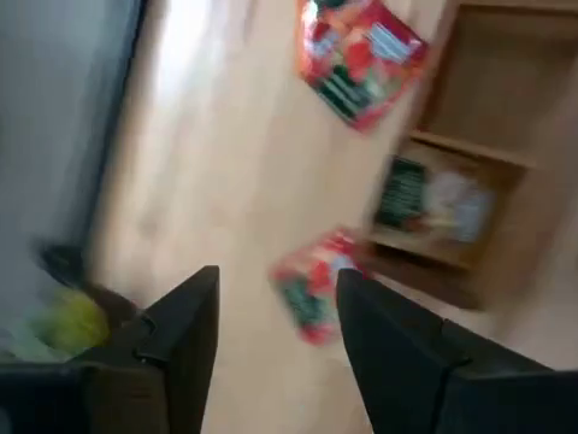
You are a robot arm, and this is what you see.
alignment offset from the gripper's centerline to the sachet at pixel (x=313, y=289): right: 40mm, then down: 100mm
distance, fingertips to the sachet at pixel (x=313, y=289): 205mm
